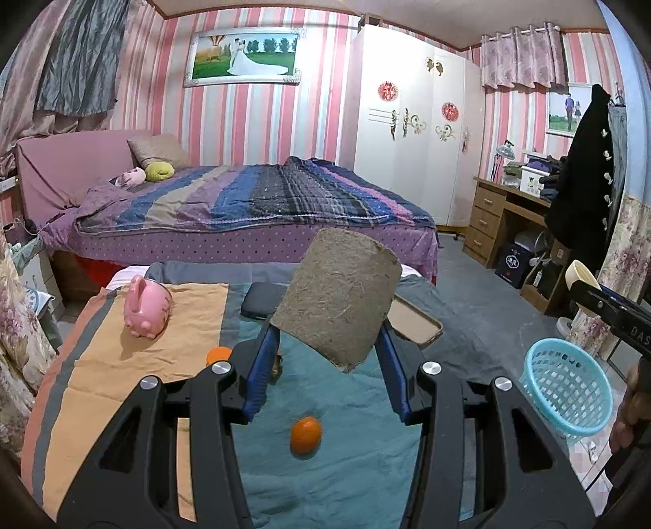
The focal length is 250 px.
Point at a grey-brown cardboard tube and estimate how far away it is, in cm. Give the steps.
Position in the image: (338, 301)
Edge pixels: (313, 348), (371, 238)
Size in the image = √((371 − 313)² + (348 − 238)²) = 124 px
Actual size ≈ 5.3 cm
Distance = focal length × actual size / size in the image = 250 × 5.3 / 124 = 10.7 cm
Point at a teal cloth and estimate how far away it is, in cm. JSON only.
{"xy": [350, 468], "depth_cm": 18.0}
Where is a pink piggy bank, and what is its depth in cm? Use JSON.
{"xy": [147, 309], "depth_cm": 28.7}
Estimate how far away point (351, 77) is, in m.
2.204
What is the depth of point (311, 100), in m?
2.394
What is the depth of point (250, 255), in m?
0.939
